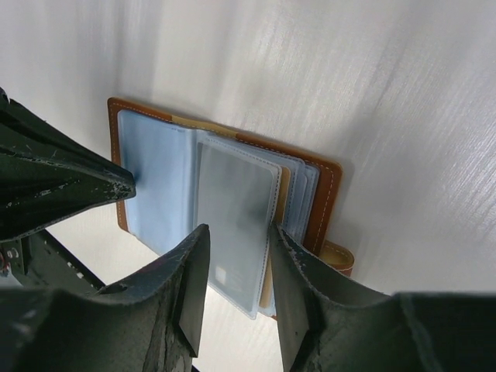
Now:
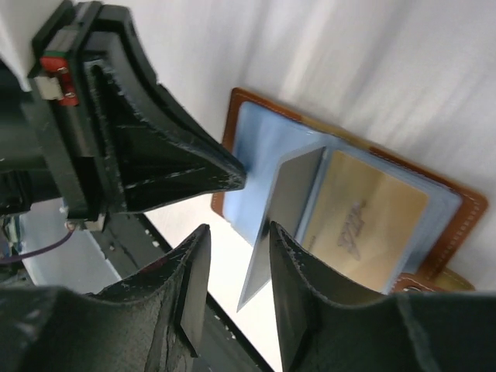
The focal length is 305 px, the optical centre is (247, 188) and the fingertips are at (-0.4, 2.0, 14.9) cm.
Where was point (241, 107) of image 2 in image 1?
[118, 116]
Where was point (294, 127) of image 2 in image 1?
[168, 128]
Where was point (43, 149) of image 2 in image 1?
out of view
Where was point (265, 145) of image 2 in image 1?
[146, 151]
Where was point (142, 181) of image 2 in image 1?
[6, 205]
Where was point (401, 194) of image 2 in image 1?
[266, 176]
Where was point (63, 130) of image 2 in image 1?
out of view
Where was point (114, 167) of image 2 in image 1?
out of view
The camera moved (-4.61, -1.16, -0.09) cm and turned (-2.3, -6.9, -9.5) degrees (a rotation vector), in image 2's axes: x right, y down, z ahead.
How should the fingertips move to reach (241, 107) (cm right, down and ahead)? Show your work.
Same point in image 1: (118, 116)
Lens distortion: small
Without the rotation = (118, 116) rotated by (2.3, 6.9, 9.5) degrees = (172, 89)
Shift in x = 172 - 241 = -69 px
Pixels from centre = 172 - 247 = -75 px
Depth = (focal length * move right - pixels from centre * move ahead) / shift = (305 * (-4.61) - (-75) * (-0.09)) / (-69) = (-1406.05 - 6.75) / (-69) = -1412.8 / (-69) = 20.5 cm
Right of the camera = (x - centre x) * depth / focal length = (241 - 247) * 20.5 / 305 = -0.4 cm
Down from the camera = (y - centre y) * depth / focal length = (107 - 188) * 20.5 / 305 = -5.4 cm
From the fingertips = (right, down, depth) - fingertips = (-0.4, -5.4, 20.5) - (-0.4, 2.0, 14.9) = (0.0, -7.4, 5.6) cm
Would the fingertips close on that exact spot? no
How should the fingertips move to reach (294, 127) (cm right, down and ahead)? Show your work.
Same point in image 1: (168, 128)
Lens distortion: small
Without the rotation = (168, 128) rotated by (2.3, 6.9, 9.5) degrees = (217, 108)
Shift in x = 217 - 294 = -77 px
Pixels from centre = 217 - 247 = -30 px
Depth = (focal length * move right - pixels from centre * move ahead) / shift = (305 * (-4.61) - (-30) * (-0.09)) / (-77) = (-1406.05 - 2.7) / (-77) = -1408.75 / (-77) = 18.3 cm
Right of the camera = (x - centre x) * depth / focal length = (294 - 247) * 18.3 / 305 = 2.8 cm
Down from the camera = (y - centre y) * depth / focal length = (127 - 188) * 18.3 / 305 = -3.7 cm
From the fingertips = (right, down, depth) - fingertips = (2.8, -3.7, 18.3) - (-0.4, 2.0, 14.9) = (3.2, -5.7, 3.4) cm
Would the fingertips close on that exact spot? no
